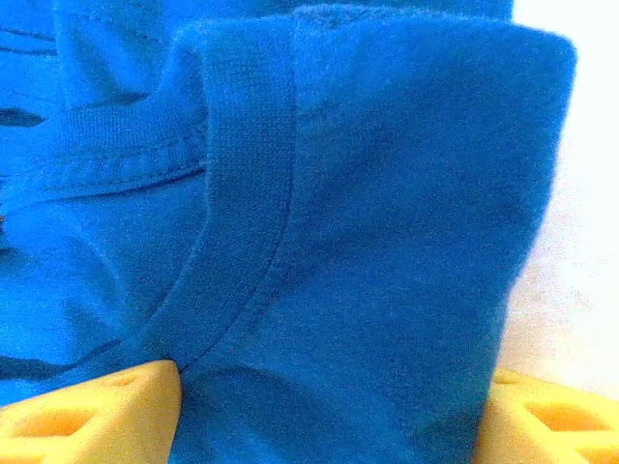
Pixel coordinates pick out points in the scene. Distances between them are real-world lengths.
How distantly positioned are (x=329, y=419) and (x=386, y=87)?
70 mm

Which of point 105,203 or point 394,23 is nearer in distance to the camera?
point 394,23

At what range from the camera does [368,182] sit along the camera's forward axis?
0.241 feet

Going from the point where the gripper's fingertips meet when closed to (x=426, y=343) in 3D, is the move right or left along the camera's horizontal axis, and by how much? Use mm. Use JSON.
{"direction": "right", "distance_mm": 22}

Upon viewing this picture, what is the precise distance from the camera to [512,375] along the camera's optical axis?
0.262 ft

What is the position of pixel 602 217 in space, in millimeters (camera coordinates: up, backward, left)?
(4, -83, -65)

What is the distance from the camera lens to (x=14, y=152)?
0.335 ft

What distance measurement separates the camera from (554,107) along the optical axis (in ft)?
0.217

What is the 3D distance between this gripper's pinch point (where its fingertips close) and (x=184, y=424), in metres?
0.035

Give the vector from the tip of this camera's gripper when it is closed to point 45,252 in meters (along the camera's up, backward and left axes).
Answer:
(0.031, -0.006, 0.071)

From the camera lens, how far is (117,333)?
3.74 inches

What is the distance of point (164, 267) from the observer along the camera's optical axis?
8.7cm

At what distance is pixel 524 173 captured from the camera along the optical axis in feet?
0.225

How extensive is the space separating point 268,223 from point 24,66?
93 mm

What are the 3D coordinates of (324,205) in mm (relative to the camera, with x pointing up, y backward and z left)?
(6, -75, -3)

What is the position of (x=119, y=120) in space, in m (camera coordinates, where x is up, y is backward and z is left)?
(0.028, -0.091, 0.046)

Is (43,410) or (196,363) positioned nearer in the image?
(43,410)

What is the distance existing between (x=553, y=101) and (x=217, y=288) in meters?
0.074

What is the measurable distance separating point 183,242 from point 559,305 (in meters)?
0.088

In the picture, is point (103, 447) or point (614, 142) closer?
point (103, 447)

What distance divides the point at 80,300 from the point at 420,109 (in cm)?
9.2

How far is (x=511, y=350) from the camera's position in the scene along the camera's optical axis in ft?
0.299

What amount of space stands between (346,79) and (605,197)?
0.208 feet

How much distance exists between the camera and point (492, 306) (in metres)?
0.073
